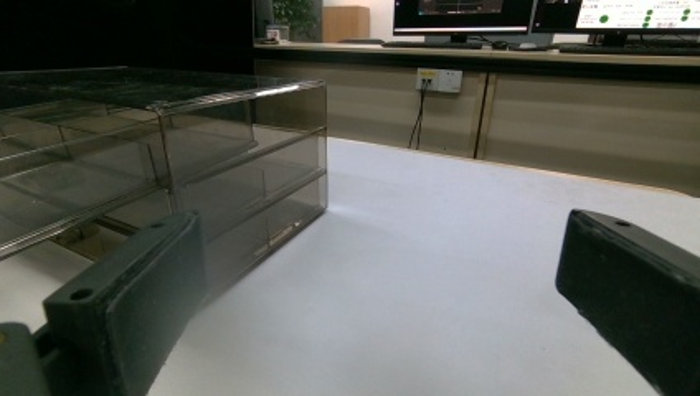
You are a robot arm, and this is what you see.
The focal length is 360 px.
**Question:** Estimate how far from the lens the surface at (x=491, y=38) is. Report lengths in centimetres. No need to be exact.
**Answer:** Close to 129 centimetres.

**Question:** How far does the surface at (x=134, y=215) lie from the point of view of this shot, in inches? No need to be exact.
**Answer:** Roughly 10 inches.

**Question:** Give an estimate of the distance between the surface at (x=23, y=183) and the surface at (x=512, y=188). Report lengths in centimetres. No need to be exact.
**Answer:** Roughly 49 centimetres.

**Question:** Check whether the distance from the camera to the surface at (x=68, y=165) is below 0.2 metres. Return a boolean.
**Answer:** false

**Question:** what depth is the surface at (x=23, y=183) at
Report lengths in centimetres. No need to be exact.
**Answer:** It's about 28 centimetres away.

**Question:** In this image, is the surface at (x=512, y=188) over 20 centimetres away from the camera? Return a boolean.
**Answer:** true

